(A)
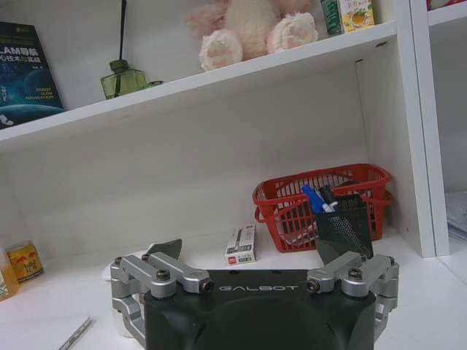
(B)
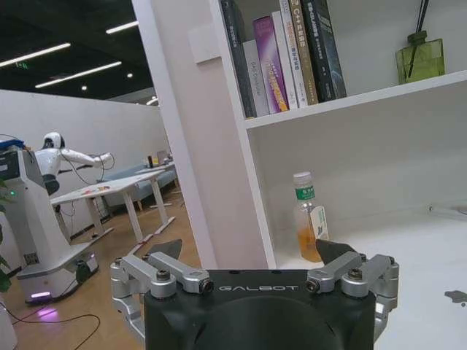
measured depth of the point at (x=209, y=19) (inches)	30
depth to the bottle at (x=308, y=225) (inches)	25
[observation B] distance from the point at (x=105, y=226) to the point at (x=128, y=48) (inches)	150
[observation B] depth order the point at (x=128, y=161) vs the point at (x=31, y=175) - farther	point at (x=128, y=161)
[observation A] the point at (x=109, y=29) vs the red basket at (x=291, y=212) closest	red basket at (x=291, y=212)
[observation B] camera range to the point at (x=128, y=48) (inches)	233
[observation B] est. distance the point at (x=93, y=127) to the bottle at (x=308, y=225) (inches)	192
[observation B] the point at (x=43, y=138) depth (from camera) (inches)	147
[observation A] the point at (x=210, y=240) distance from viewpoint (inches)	27
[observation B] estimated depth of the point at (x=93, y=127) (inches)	186
